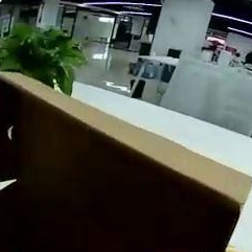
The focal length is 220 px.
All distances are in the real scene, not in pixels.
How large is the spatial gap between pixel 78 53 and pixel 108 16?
18.522ft

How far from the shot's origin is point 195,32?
4863mm

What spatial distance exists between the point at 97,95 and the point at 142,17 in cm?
505.7

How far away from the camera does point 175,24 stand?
4987 millimetres

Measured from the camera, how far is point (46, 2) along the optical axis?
233.49 inches

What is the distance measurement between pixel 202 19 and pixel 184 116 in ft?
15.73

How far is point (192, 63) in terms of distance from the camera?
101.3 cm

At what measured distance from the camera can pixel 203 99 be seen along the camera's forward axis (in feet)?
3.21

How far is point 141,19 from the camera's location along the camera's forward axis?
5.37 metres

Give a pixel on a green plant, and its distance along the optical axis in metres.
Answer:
(38,55), 0.597 metres

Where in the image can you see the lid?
[106, 201]

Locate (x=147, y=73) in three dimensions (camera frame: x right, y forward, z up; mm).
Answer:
(315, 3621, 870)

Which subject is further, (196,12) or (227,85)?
(196,12)

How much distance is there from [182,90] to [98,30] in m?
5.50

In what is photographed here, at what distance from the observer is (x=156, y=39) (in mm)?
5276

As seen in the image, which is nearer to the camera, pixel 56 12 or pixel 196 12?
pixel 196 12

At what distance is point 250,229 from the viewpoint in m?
0.35

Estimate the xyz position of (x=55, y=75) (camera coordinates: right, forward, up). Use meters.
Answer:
(-0.229, 0.651, 0.154)

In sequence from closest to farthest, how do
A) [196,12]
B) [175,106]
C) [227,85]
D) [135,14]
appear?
[227,85], [175,106], [196,12], [135,14]
